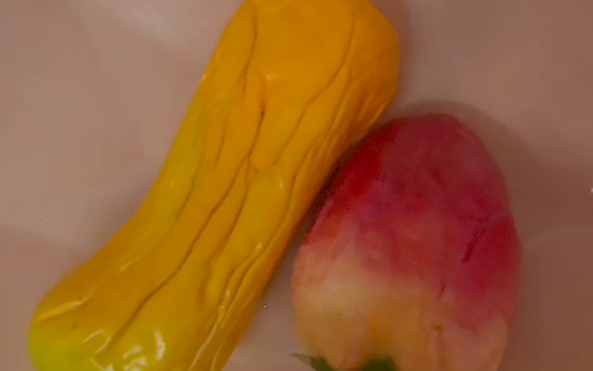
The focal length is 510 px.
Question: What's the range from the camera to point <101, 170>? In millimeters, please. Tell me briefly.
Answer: Close to 164 mm.

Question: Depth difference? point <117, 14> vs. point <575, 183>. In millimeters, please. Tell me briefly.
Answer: Depth difference is 26 mm.

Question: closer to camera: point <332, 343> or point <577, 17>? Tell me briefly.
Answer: Should be point <332, 343>.

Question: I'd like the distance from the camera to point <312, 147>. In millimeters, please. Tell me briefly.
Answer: Approximately 119 mm.

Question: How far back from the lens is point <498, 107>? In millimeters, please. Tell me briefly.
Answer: About 144 mm from the camera.

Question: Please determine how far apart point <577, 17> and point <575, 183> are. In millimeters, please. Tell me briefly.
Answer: 41 mm or so.

